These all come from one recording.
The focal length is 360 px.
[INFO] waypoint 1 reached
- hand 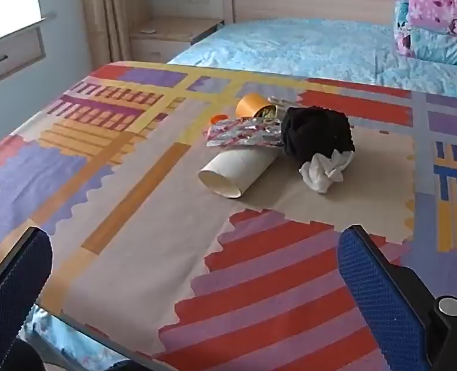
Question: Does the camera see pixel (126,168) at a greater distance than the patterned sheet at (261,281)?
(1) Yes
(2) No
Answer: (1)

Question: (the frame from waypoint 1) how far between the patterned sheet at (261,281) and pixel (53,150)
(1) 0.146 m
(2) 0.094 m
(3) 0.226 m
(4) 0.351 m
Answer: (4)

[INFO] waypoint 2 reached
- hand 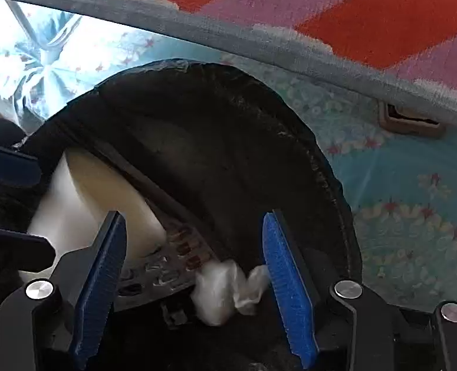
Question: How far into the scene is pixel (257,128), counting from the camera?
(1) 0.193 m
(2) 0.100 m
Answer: (1)

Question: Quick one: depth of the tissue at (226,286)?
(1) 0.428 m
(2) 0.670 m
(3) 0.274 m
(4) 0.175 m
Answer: (3)

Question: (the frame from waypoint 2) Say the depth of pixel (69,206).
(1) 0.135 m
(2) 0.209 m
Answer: (2)

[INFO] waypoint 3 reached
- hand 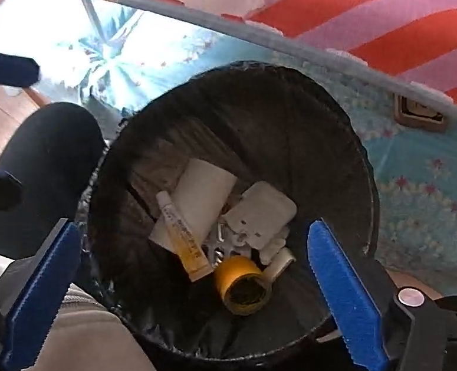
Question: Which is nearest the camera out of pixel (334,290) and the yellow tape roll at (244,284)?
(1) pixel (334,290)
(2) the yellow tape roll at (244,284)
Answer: (1)

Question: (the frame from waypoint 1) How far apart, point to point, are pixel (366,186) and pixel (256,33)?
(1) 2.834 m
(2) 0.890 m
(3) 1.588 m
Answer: (3)

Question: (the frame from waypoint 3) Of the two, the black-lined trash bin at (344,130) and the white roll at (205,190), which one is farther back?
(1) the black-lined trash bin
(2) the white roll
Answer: (2)

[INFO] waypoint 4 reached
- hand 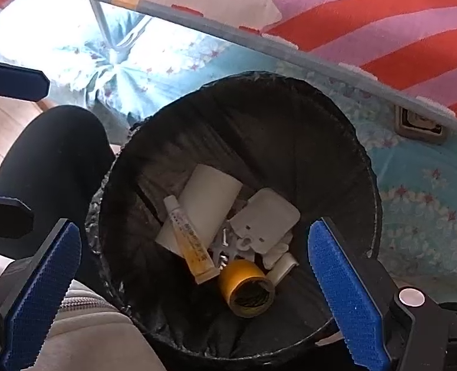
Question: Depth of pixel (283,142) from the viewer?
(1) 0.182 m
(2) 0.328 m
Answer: (2)

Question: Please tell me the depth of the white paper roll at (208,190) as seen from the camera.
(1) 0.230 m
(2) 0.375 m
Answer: (2)

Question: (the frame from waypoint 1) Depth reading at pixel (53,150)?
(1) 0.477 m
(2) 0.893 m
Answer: (1)

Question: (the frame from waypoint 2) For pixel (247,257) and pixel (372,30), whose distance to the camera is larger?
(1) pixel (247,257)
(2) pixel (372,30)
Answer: (1)

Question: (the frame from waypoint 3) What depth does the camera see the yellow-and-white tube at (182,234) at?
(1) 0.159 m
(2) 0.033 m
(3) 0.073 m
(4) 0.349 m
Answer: (4)

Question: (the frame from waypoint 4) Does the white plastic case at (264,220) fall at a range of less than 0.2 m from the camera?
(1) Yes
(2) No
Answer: (2)

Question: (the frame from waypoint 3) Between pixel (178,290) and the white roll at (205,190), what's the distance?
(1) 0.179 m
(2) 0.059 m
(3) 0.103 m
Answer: (3)

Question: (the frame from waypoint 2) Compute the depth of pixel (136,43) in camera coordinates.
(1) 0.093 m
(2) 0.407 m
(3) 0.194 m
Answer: (2)

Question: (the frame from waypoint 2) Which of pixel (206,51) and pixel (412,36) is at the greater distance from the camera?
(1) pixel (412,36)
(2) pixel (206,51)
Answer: (2)

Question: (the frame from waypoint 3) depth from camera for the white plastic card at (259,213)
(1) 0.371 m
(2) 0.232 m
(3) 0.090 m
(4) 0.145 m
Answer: (1)

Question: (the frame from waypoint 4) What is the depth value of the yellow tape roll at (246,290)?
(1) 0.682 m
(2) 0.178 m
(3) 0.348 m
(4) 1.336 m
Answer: (3)

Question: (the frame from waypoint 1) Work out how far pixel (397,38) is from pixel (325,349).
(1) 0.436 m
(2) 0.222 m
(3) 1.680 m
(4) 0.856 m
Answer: (3)

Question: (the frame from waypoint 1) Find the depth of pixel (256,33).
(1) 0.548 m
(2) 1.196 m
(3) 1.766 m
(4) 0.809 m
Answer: (3)

